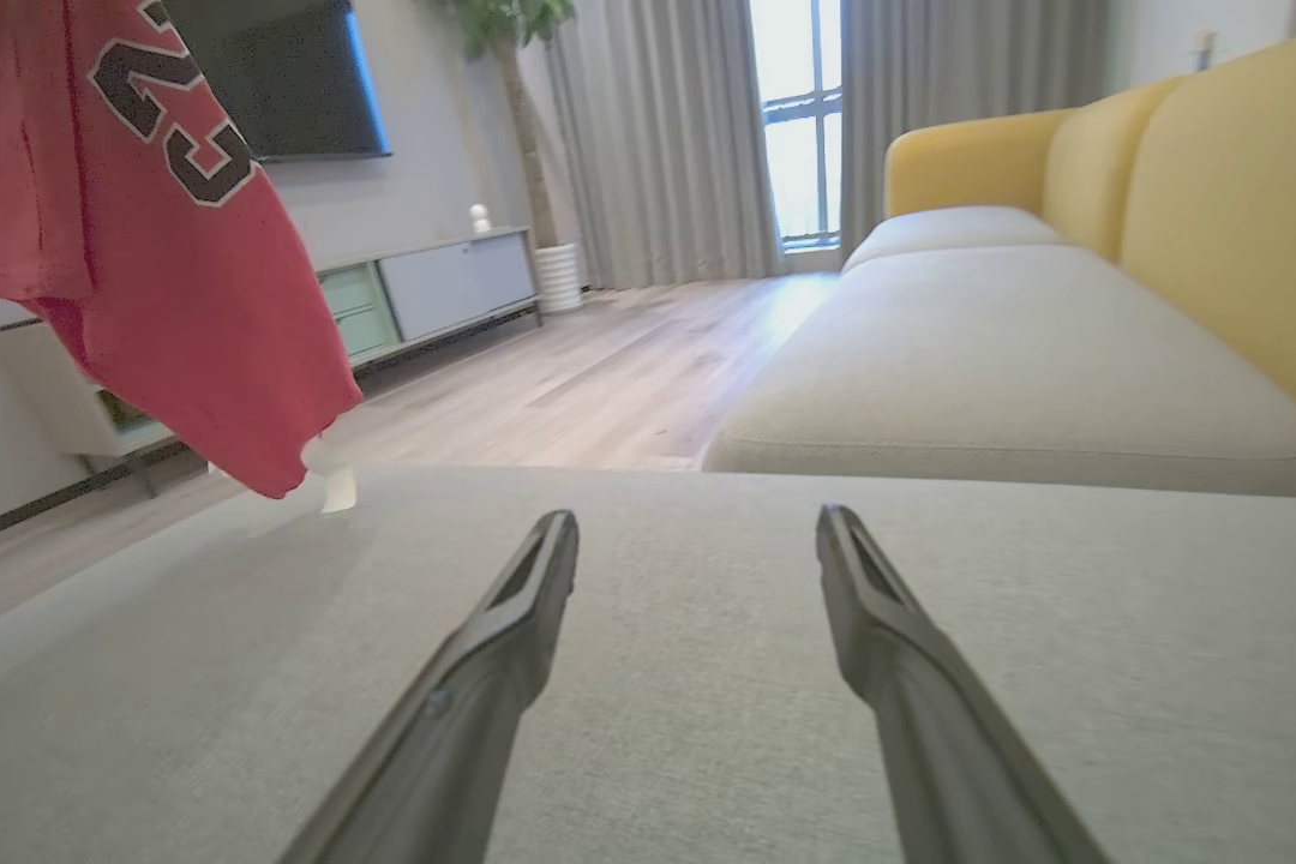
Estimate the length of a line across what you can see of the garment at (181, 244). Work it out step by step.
Actual span ≈ 14.8 cm
Opposite edges: (49, 325), (273, 189)
Apparent span = √((273 - 49)² + (325 - 189)²) = 262 px
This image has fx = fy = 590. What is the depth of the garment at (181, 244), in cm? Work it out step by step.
Depth = focal length · actual span / apparent span = 590 · 14.8 / 262 = 33.3 cm
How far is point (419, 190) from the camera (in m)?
2.822
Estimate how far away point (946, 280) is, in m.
1.012
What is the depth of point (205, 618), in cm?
35.0
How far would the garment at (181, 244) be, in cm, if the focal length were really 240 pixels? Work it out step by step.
Depth = focal length · actual span / apparent span = 240 · 14.8 / 262 = 13.6 cm
